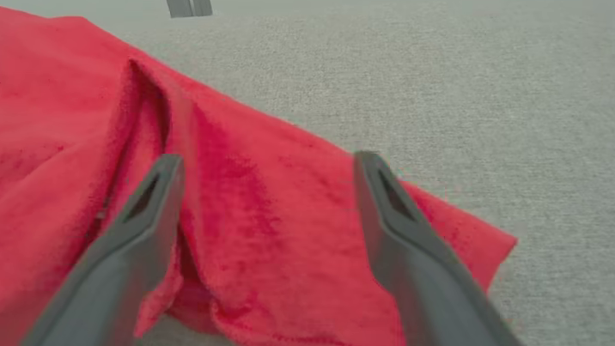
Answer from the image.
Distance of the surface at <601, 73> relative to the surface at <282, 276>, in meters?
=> 0.262 m
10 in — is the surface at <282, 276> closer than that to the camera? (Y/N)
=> Y
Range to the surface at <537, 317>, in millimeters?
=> 179 mm
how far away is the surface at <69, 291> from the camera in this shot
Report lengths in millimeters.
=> 66 mm
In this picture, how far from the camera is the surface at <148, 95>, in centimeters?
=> 14.8 cm
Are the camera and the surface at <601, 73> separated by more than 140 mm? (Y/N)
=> Y
